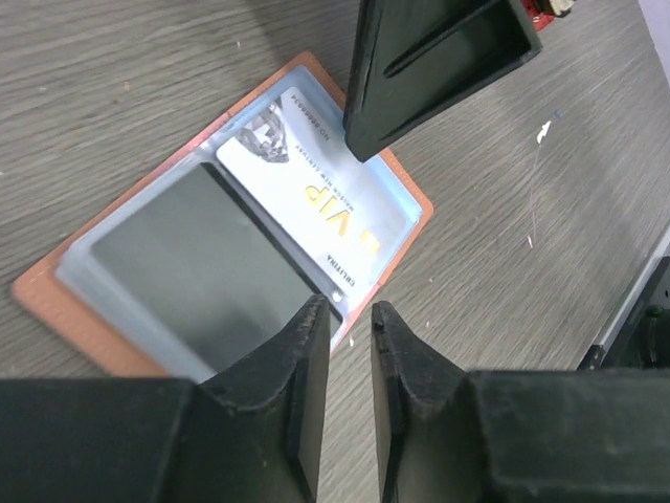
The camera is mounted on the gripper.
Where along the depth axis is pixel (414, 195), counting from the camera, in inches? About 9.4 inches
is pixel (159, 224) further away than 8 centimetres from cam Yes
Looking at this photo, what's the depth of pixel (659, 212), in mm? About 422 millimetres
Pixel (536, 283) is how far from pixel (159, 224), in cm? About 24.1 centimetres
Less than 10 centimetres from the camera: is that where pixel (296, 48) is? No
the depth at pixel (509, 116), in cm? About 30.6 centimetres
